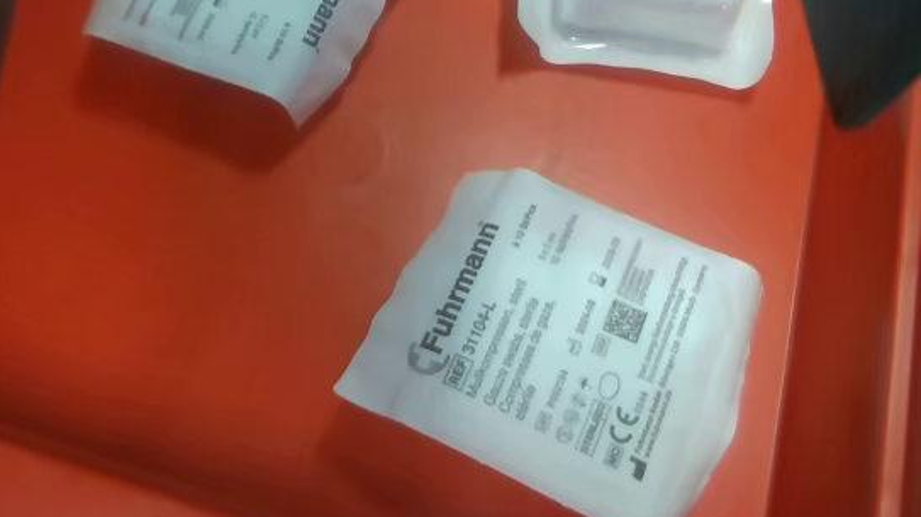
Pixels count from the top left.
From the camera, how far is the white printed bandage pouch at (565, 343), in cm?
24.1cm.
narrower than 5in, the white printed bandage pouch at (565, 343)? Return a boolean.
True
